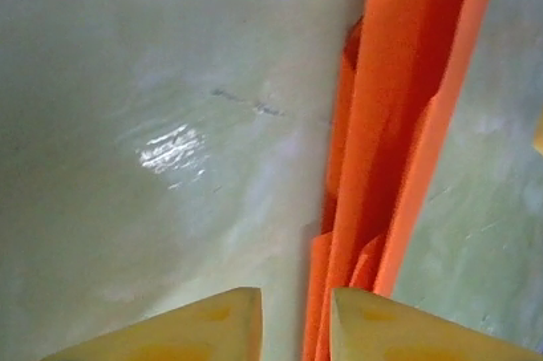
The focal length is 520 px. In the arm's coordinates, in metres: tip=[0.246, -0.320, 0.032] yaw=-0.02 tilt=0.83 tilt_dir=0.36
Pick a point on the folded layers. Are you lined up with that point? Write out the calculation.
Folded layers: pixel (422, 65)
Where the gripper would land if lowered vertically: (229, 245)
Gap right in the picture ~ 0.065 m
Gap up in the picture ~ 0.032 m
Picture right, in the arm's axes = (cos(yaw), sin(yaw)) = (cos(-0.02), sin(-0.02)) = (1.000, -0.020)
Picture up, in the arm's axes = (-sin(yaw), cos(yaw)) = (0.020, 1.000)
Move = gap right * picture right + gap up * picture up = 0.065 * (1.000, -0.020) + 0.032 * (0.020, 1.000) = (0.066, 0.031) m
New position = tip + move = (0.246, -0.320) + (0.066, 0.031) = (0.312, -0.289) m
Distance to move = sqrt(0.066**2 + 0.031**2) = 0.073 m
Lined up (within 0.02 m)? 0.073 >= 0.02, so no
